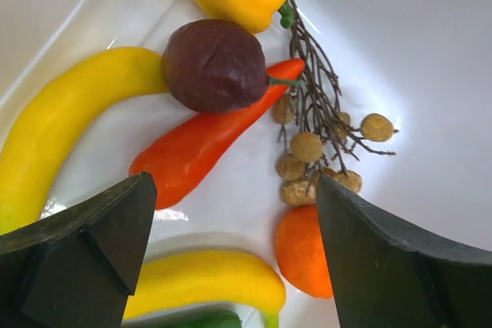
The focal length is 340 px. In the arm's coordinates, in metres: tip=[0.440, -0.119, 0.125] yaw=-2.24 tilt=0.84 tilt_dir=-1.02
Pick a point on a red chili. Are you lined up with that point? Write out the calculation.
Red chili: at (182, 154)
Where the gripper would land if lowered straight down: (196, 155)
Gap right in the picture: about -0.008 m
Gap up in the picture: about 0.000 m
Picture right, in the arm's axes = (cos(yaw), sin(yaw)) = (cos(-2.24), sin(-2.24)) = (-0.620, -0.784)
Picture up, in the arm's axes = (-sin(yaw), cos(yaw)) = (0.784, -0.620)
Move = gap right * picture right + gap up * picture up = -0.008 * (-0.620, -0.784) + 0.000 * (0.784, -0.620) = (0.005, 0.006) m
New position = tip + move = (0.440, -0.119) + (0.005, 0.006) = (0.445, -0.113) m
Distance to move = sqrt(0.005^2 + 0.006^2) = 0.008 m
Lined up (within 0.02 m)? 0.008 < 0.02, so yes
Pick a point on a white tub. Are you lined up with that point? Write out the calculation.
White tub: at (444, 24)
Where the gripper would land if lowered straight down: (196, 155)
Gap right in the picture: about 0.156 m
Gap up in the picture: about 0.085 m
Picture right, in the arm's axes = (cos(yaw), sin(yaw)) = (cos(-2.24), sin(-2.24)) = (-0.620, -0.784)
Picture up, in the arm's axes = (-sin(yaw), cos(yaw)) = (0.784, -0.620)
Move = gap right * picture right + gap up * picture up = 0.156 * (-0.620, -0.784) + 0.085 * (0.784, -0.620) = (-0.030, -0.175) m
New position = tip + move = (0.440, -0.119) + (-0.030, -0.175) = (0.410, -0.294) m
Distance to move = sqrt((-0.030)^2 + (-0.175)^2) = 0.178 m
Lined up (within 0.02 m)? 0.178 >= 0.02, so no
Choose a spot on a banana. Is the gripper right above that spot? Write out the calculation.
Banana: at (117, 74)
Where the gripper would land if lowered straight down: (196, 155)
Gap right in the picture: about -0.045 m
Gap up in the picture: about 0.049 m
Picture right, in the arm's axes = (cos(yaw), sin(yaw)) = (cos(-2.24), sin(-2.24)) = (-0.620, -0.784)
Picture up, in the arm's axes = (-sin(yaw), cos(yaw)) = (0.784, -0.620)
Move = gap right * picture right + gap up * picture up = -0.045 * (-0.620, -0.784) + 0.049 * (0.784, -0.620) = (0.066, 0.005) m
New position = tip + move = (0.440, -0.119) + (0.066, 0.005) = (0.506, -0.114) m
Distance to move = sqrt(0.066^2 + 0.005^2) = 0.066 m
Lined up (within 0.02 m)? 0.066 >= 0.02, so no
